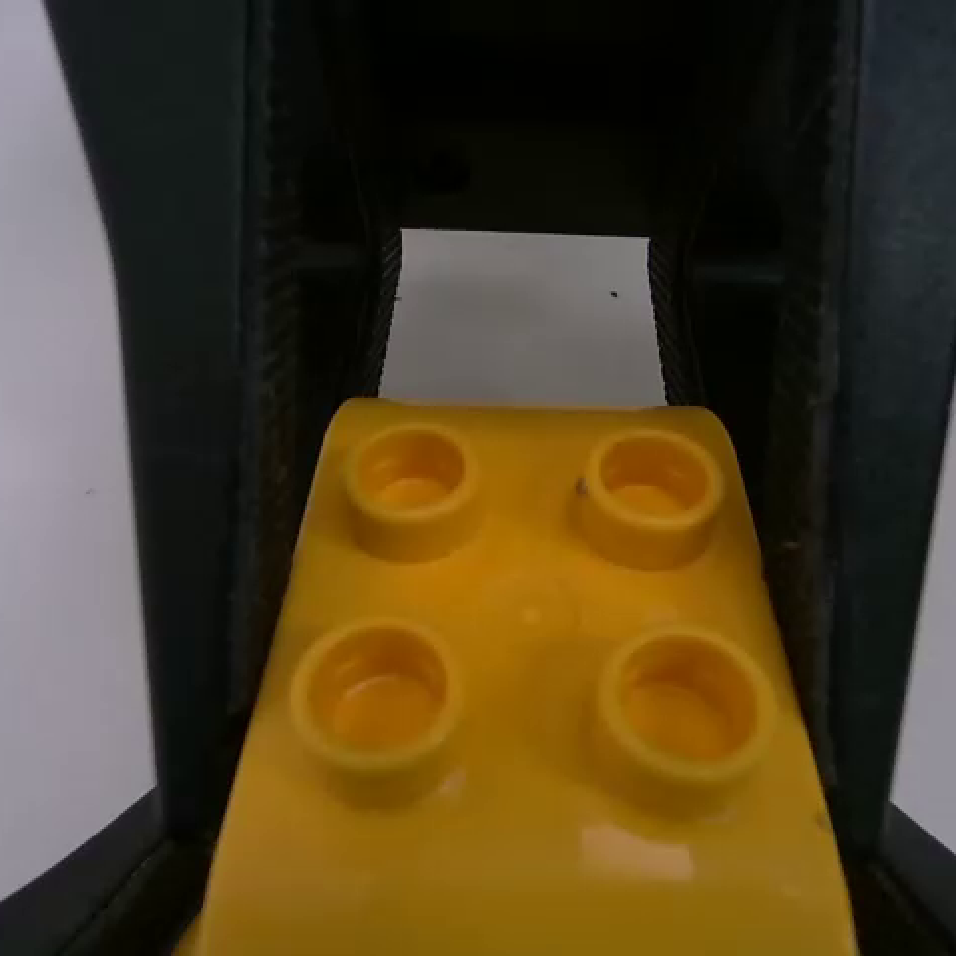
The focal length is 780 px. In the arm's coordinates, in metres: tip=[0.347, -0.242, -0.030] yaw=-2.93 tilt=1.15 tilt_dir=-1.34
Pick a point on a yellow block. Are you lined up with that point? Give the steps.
Yellow block: pixel (532, 600)
Where the gripper would land, going straight down: (503, 767)
Gap right in the picture ≈ 0.005 m
Gap up in the picture ≈ -0.005 m, ignoring height (the point only appears above the landing spot because of the viewpoint)
Picture right, in the arm's axes = (cos(yaw), sin(yaw)) = (cos(-2.93), sin(-2.93)) = (-0.978, -0.210)
Picture up, in the arm's axes = (-sin(yaw), cos(yaw)) = (0.210, -0.978)
Move = gap right × picture right + gap up × picture up = 0.005 × (-0.978, -0.210) + (-0.005) × (0.210, -0.978) = (-0.006, 0.004) m
Goal = tip + move = (0.347, -0.242) + (-0.006, 0.004) = (0.341, -0.238) m
Length of the move = √((-0.006)² + 0.004²) = 0.007 m
Lined up (within 0.02 m)? 0.007 < 0.02, so yes
